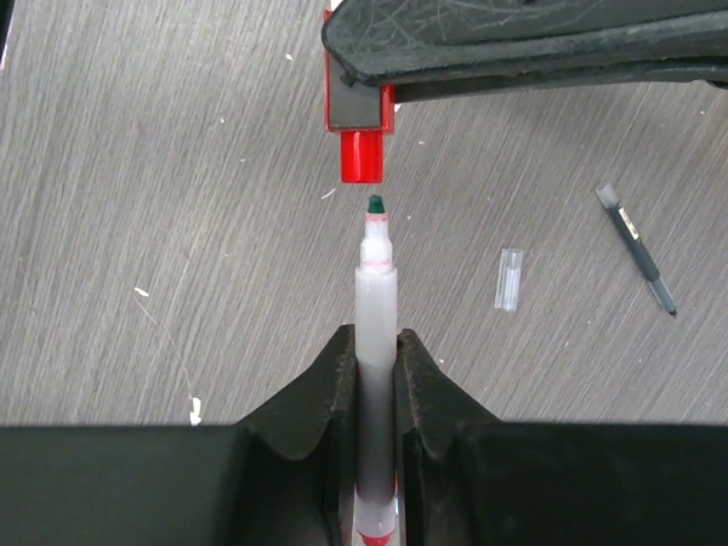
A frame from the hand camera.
Is the separation between pixel (596, 91) and the camera under 50cm? Return a boolean.
True
Between pixel (129, 302) and pixel (692, 335), what's closest to the camera? Tell me briefly.
Pixel (129, 302).
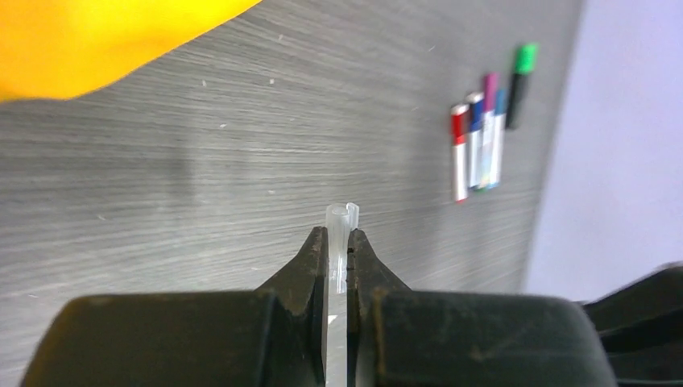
Is the separation between pixel (138, 237) and the camera under 30cm? Return a boolean.
True
Between pixel (628, 298) and pixel (648, 244), what's closest to the camera? Tell me briefly.
Pixel (628, 298).
